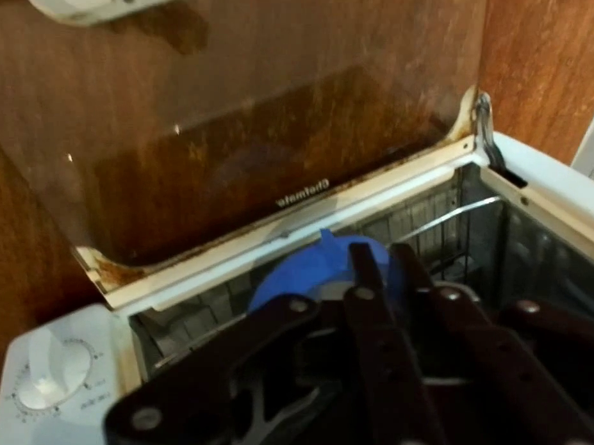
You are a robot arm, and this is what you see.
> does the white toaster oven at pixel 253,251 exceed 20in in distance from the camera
no
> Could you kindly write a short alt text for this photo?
A dark robotic gripper reaches toward a blue object in an open white appliance with a stained, see-through door.
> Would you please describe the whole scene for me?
A white appliance with a dial at its lower left stands open, with its stained, see-through door or lid raised against a brown wood-grain background. A metal wire rack can be seen inside, along with a blue object. Dark gripper parts with round fasteners fill much of the foreground.
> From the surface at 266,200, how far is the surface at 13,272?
6.4in
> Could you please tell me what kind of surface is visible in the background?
The background is a reddish-brown surface with a wood-grain look.
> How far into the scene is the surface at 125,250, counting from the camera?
12.0in
